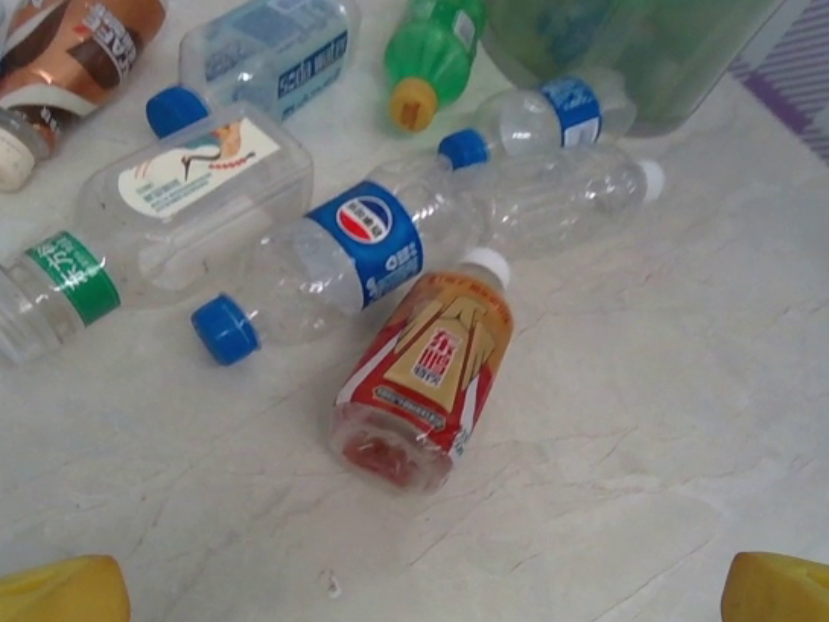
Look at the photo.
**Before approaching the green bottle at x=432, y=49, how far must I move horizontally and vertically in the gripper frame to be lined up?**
right by 0.9 cm, up by 8.7 cm

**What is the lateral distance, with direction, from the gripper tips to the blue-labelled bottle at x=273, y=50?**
left by 8.4 cm

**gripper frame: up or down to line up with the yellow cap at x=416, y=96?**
up

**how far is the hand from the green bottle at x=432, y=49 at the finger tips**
38.1 cm

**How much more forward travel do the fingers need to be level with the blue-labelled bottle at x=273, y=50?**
31.9 cm

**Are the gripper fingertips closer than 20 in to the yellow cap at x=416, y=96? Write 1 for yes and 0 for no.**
1

